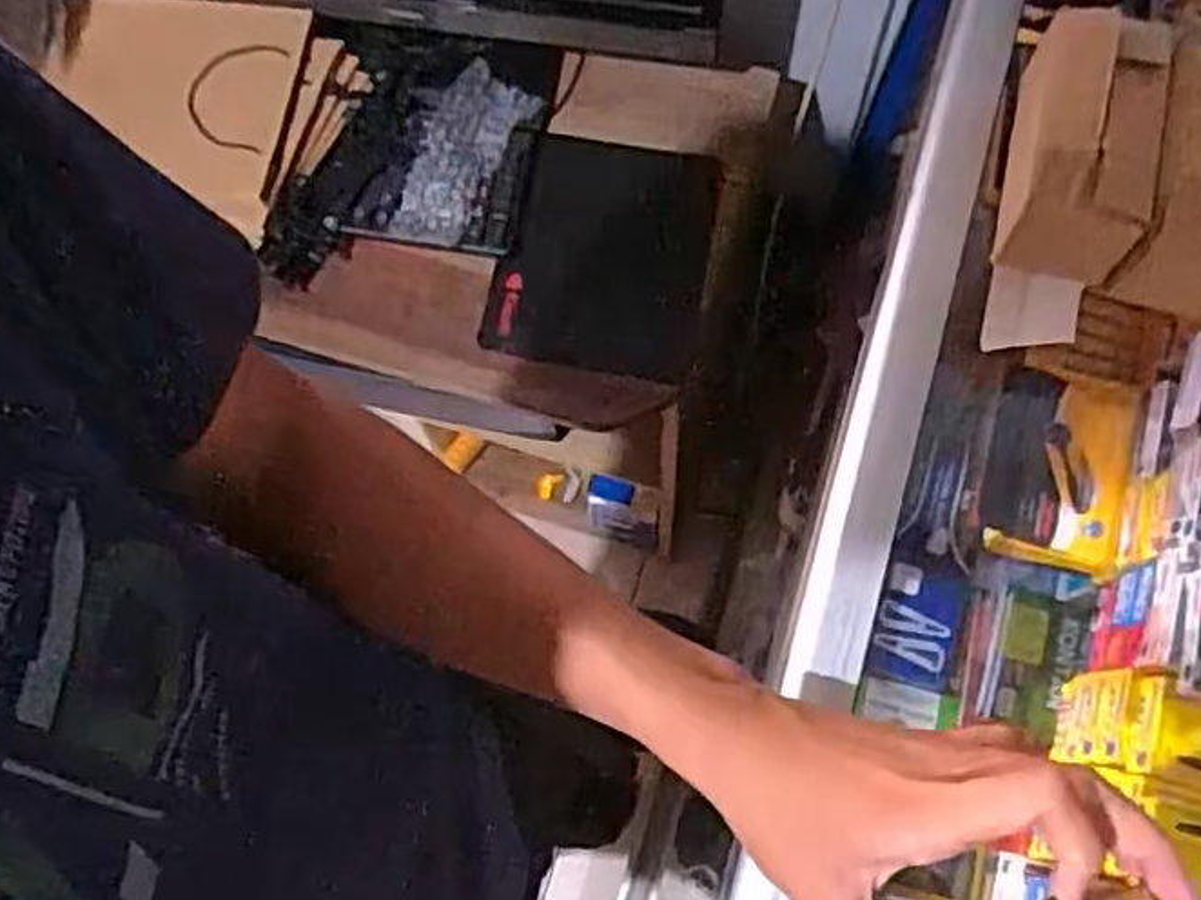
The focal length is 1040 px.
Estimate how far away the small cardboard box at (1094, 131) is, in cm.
46.1
